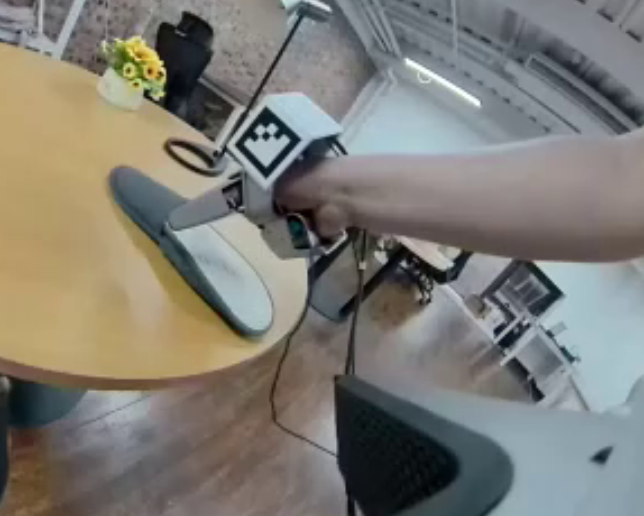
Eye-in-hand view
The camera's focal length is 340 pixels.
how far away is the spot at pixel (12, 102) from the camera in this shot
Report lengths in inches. Depth: 15.4 in.
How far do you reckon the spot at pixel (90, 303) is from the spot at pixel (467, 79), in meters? 6.731 m
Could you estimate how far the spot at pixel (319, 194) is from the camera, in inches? The camera is 12.9 in from the spot at pixel (319, 194).
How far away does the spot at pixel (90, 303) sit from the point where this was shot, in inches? Looks like 10.7 in.
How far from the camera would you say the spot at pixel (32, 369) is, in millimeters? Roughly 191 mm.
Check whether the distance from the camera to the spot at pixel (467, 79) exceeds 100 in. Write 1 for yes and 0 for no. 1
